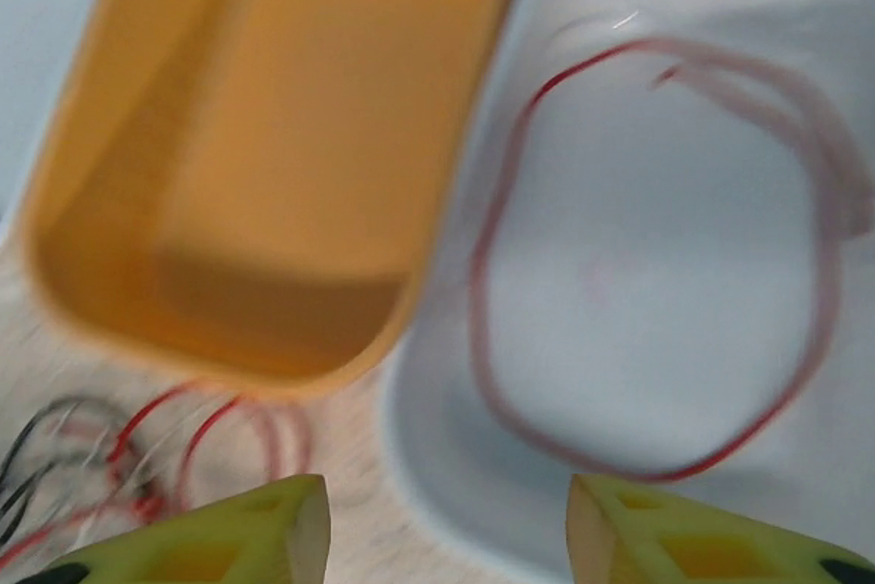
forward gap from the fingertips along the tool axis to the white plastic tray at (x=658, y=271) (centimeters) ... 16
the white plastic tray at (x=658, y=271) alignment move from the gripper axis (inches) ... right 4 and down 1
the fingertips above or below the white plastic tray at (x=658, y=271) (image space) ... below
